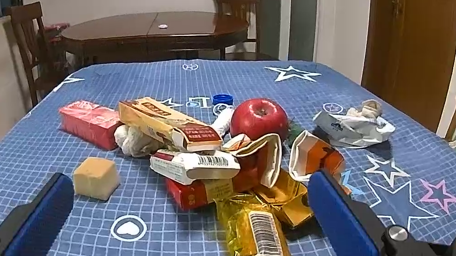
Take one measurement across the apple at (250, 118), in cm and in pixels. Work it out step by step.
True span ≈ 7.4 cm
Edges: (231, 118), (287, 119)
Span in pixels = sqrt((287 - 231)^2 + (119 - 118)^2) = 56 px
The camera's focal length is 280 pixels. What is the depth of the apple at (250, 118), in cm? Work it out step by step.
Distance from the camera = focal length * true span / span in pixels = 280 * 7.4 / 56 = 37.0 cm
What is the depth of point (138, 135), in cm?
36.0
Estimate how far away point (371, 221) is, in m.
0.070
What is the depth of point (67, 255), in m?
0.211
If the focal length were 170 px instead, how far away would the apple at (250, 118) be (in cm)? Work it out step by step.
Distance from the camera = focal length * true span / span in pixels = 170 * 7.4 / 56 = 22.5 cm
